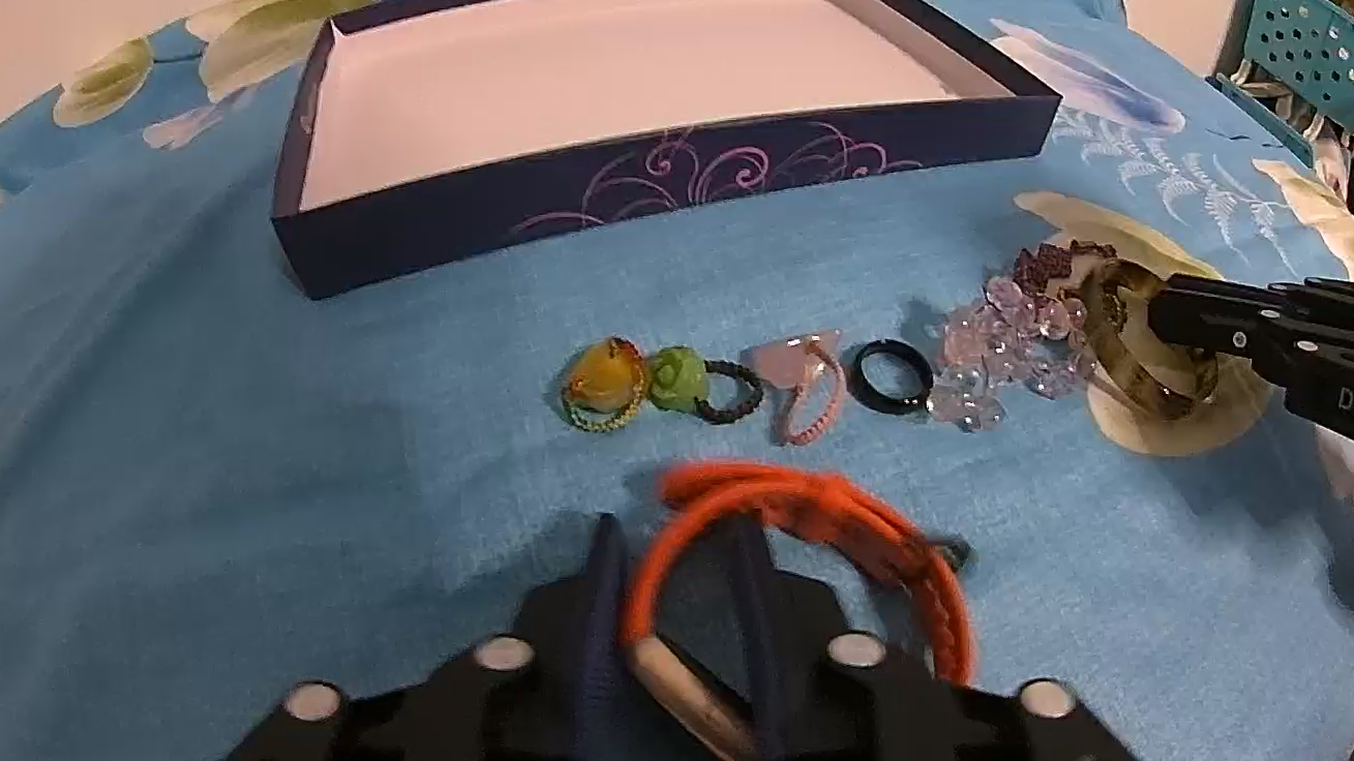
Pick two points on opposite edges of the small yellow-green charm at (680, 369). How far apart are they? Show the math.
Real size ≈ 1.5 cm
Edge pixels: (676, 411), (683, 346)
Size in the image = sqrt((683 - 676)^2 + (411 - 346)^2) = 65 px
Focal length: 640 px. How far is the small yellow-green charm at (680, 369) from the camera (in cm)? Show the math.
Depth = focal length * real size / size in the image = 640 * 1.5 / 65 = 14.8 cm
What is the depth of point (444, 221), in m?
0.170
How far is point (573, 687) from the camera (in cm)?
7.3
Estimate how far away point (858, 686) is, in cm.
7.0
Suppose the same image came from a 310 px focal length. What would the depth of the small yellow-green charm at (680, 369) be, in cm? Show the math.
Depth = focal length * real size / size in the image = 310 * 1.5 / 65 = 7.2 cm
